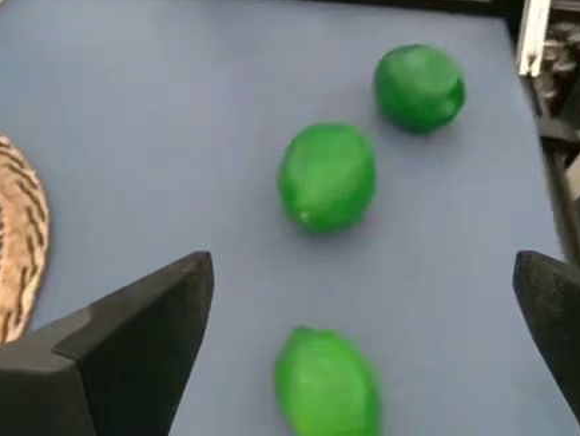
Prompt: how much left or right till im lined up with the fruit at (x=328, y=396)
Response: Left by 0.3 inches

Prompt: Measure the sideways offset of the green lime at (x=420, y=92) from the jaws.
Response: Right by 2.7 inches

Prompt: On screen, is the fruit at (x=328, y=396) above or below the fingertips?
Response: Below

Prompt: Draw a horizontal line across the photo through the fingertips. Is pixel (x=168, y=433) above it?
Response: No

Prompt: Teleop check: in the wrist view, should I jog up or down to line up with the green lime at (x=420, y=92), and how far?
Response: Up by 0.7 inches

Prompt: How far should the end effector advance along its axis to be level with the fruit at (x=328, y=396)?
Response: 2.5 inches

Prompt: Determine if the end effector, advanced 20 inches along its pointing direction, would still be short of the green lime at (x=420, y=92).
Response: No

